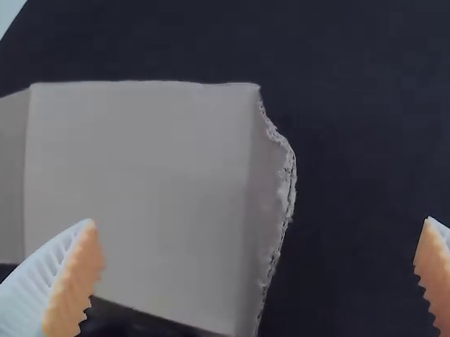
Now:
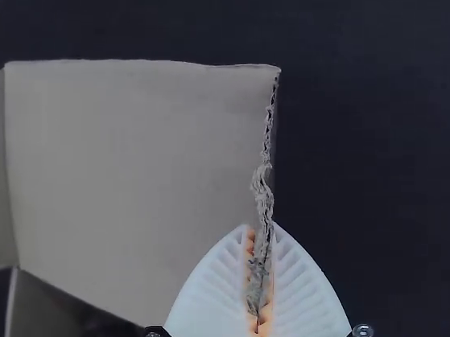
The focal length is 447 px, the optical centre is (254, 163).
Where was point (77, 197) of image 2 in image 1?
[89, 195]
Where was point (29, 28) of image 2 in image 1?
[31, 74]
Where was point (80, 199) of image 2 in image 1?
[92, 197]
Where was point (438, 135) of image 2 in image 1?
[396, 163]
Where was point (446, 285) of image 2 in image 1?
[407, 289]
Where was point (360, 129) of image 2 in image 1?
[327, 161]
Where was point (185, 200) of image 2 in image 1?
[182, 191]
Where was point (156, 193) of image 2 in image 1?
[159, 187]
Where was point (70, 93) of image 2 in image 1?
[90, 108]
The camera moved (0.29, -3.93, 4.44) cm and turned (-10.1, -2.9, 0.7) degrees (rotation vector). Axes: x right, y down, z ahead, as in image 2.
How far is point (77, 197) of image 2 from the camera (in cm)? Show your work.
Same point in image 1: (89, 195)
Lens distortion: too large to triangulate
Depth: about 19.9 cm
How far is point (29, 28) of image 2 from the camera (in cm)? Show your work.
Same point in image 1: (31, 74)
Lens distortion: too large to triangulate
Depth: about 46.2 cm
